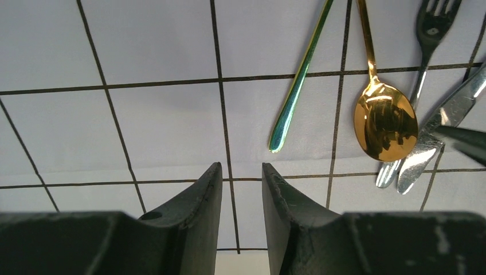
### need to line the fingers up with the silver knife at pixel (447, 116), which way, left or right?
right

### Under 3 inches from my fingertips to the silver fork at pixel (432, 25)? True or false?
false

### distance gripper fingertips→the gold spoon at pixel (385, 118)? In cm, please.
roughly 10.0 centimetres

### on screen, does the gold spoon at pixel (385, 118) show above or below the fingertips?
above

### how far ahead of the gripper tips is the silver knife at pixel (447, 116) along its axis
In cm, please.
roughly 4.0 centimetres

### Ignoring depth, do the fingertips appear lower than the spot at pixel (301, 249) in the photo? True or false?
false

